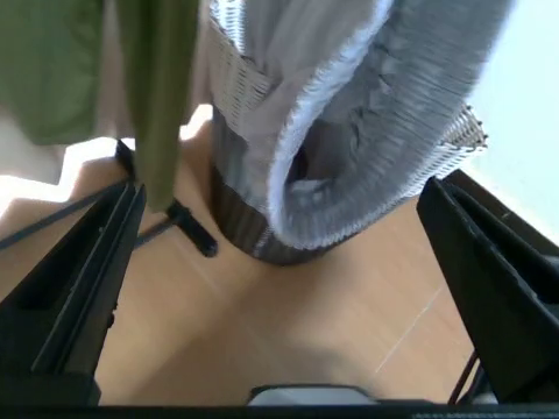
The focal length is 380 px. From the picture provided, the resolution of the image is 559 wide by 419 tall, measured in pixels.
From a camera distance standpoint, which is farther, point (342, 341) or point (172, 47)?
point (342, 341)

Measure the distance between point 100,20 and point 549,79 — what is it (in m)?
1.050

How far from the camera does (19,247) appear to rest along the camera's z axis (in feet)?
2.534

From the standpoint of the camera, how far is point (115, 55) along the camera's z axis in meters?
0.426

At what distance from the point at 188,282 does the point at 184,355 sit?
0.517 feet

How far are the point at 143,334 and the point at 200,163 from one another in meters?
0.476

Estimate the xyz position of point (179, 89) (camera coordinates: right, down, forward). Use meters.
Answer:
(-0.119, -0.144, 0.448)

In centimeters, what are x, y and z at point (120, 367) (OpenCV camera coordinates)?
(-30.2, 29.9, 70.5)

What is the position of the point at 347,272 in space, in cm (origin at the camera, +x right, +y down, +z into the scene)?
(16.7, 15.8, 97.5)

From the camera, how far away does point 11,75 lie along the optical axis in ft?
1.374

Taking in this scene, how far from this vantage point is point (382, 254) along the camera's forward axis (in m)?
1.042

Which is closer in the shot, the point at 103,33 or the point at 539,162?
the point at 103,33

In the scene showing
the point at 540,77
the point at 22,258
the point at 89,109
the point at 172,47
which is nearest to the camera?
the point at 172,47

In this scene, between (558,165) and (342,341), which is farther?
(558,165)

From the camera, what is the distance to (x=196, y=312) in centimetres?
80.7

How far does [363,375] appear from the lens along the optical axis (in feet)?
2.740

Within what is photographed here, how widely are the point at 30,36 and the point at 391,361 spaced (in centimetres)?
87.9

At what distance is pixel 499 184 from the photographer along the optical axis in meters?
1.199

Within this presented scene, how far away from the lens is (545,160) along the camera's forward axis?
3.559ft

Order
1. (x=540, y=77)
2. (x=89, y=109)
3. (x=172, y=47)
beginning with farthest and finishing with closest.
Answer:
(x=540, y=77) > (x=89, y=109) > (x=172, y=47)

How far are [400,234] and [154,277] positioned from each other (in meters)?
0.673

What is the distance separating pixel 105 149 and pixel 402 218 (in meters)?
0.840

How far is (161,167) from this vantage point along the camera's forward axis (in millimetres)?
538
